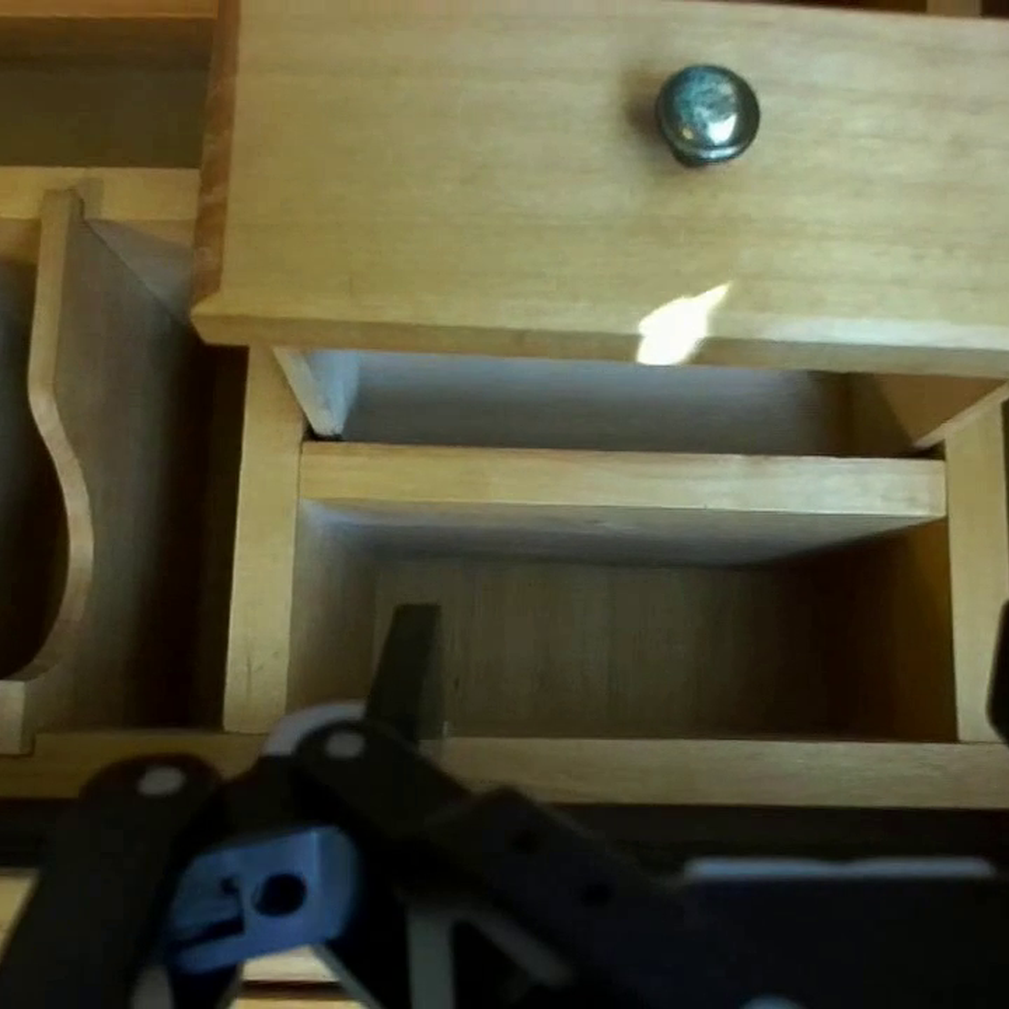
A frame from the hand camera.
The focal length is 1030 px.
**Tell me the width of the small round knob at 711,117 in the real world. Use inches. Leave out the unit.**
0.8

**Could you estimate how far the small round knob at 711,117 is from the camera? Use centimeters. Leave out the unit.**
21.3

